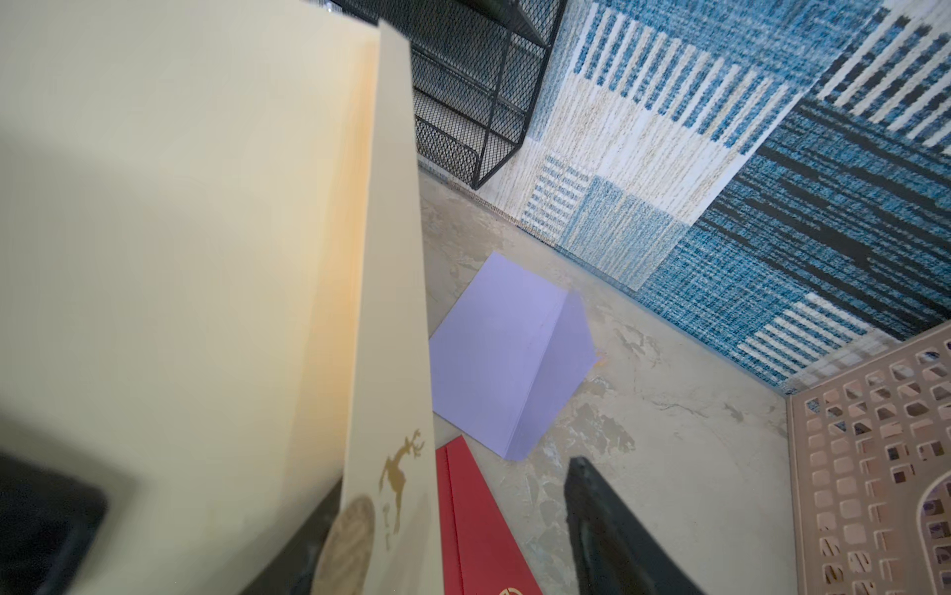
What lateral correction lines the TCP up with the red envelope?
Right: 9 mm
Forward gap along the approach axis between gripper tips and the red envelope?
Around 72 mm
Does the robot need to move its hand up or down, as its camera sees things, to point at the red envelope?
Down
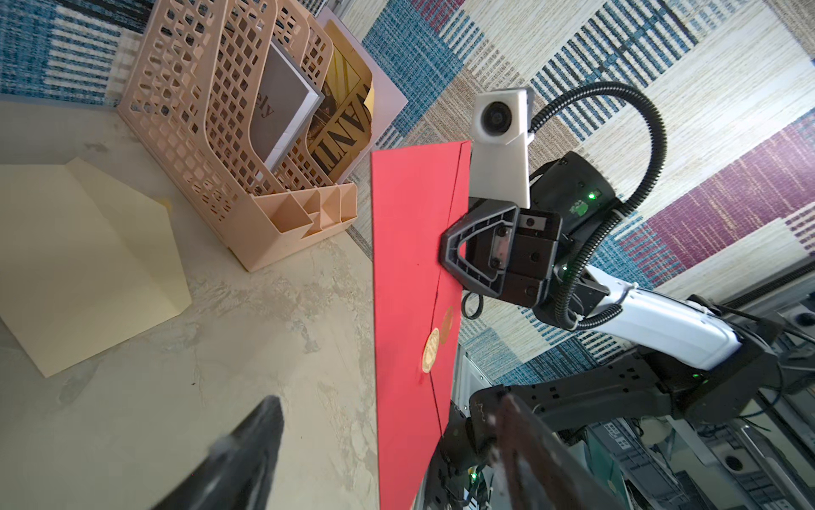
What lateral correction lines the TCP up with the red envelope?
Right: 12 mm
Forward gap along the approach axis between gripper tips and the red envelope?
Around 64 mm
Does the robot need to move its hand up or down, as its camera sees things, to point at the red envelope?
Up
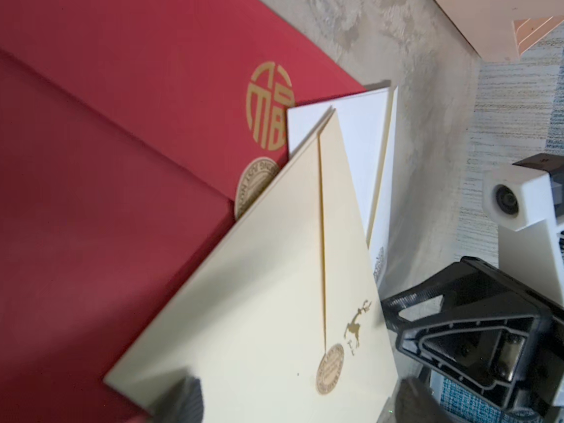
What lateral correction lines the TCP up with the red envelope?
Left: 41 mm
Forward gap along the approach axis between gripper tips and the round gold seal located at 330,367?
Around 56 mm
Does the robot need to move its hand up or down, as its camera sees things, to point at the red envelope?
Up
